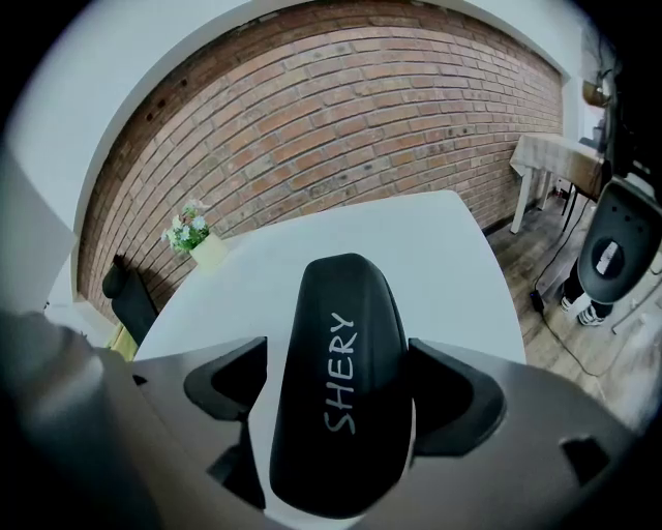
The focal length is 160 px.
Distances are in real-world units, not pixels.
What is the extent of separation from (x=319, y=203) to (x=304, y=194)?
0.071 metres

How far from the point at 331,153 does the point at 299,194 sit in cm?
19.7

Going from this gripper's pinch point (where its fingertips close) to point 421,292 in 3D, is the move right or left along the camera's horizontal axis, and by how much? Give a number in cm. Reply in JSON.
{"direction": "right", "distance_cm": 9.4}

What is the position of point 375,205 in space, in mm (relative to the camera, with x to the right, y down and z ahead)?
(84, -111, 276)

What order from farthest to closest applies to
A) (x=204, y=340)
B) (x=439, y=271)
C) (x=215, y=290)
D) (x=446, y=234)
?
(x=215, y=290) → (x=204, y=340) → (x=446, y=234) → (x=439, y=271)

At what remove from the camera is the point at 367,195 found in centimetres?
62.8

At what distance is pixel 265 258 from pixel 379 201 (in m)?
0.251

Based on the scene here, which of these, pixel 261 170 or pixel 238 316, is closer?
pixel 238 316

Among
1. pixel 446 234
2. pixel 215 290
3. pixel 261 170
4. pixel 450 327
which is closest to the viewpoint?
pixel 450 327

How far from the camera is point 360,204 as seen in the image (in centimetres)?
30.0

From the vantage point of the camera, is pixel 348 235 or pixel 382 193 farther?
pixel 382 193

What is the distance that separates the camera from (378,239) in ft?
0.694

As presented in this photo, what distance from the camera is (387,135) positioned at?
48.4cm

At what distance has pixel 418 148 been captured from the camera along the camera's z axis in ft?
1.713

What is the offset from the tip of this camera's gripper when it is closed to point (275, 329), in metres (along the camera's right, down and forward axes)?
(-0.059, 0.025, 0.069)

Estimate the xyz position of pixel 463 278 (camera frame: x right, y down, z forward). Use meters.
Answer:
(0.129, 0.014, 0.125)

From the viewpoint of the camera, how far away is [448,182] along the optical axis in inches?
24.77

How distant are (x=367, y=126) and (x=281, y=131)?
311mm

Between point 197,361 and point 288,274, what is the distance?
180mm

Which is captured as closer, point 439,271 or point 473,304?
point 473,304

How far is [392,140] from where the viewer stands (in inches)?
19.57

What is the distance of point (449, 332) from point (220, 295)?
14.44 inches

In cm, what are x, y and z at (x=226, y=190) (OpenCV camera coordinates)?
(-41.1, -29.0, 51.5)

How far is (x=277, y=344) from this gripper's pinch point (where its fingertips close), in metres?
0.083

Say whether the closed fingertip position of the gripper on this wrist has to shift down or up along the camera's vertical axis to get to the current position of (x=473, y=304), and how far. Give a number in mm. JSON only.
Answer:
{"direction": "up", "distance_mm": 18}

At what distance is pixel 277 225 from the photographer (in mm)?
404

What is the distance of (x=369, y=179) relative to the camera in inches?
23.17
